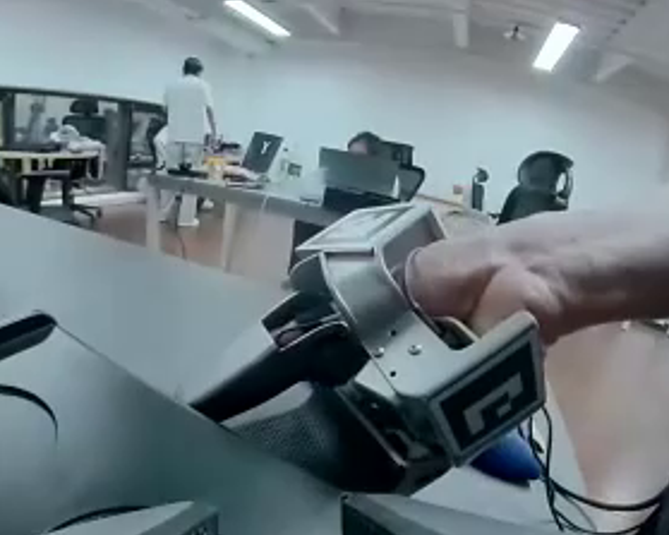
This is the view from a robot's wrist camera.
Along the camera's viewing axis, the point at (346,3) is 3.95m out.
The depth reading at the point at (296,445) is 0.16m.
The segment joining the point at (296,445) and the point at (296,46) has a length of 5.14m.
